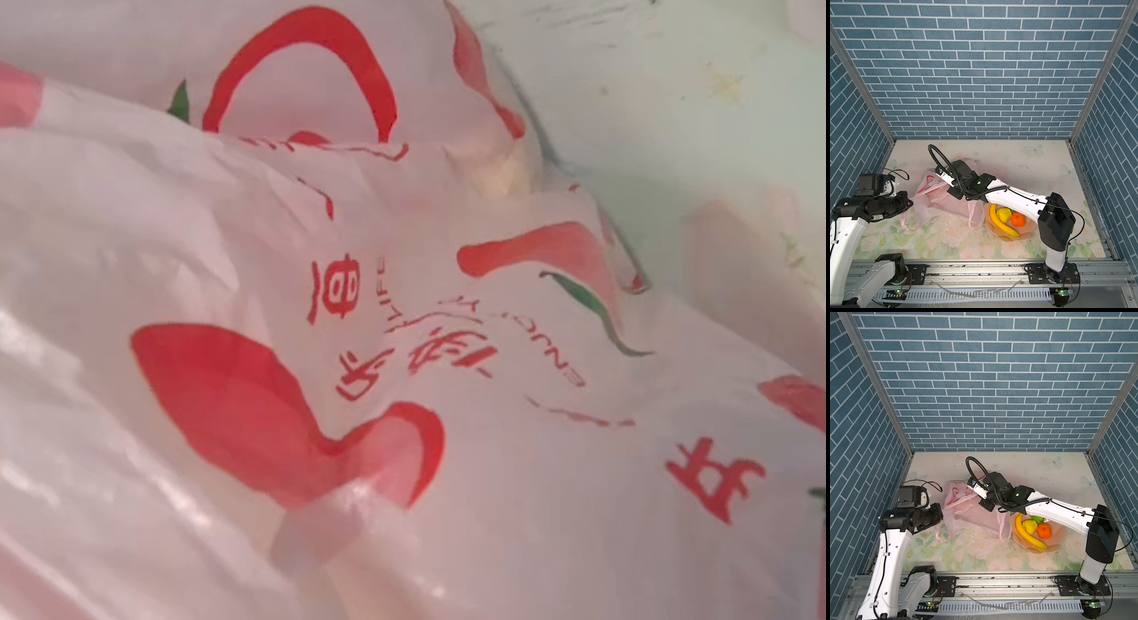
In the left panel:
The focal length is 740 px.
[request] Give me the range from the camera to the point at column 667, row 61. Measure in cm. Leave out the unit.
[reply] 41.2
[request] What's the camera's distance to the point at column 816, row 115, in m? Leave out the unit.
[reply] 0.426
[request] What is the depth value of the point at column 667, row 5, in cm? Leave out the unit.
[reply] 42.7
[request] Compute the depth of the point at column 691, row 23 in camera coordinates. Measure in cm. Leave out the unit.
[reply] 42.6
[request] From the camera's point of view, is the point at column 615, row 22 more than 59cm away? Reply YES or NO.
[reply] NO
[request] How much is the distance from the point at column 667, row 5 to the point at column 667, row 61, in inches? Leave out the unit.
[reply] 1.5
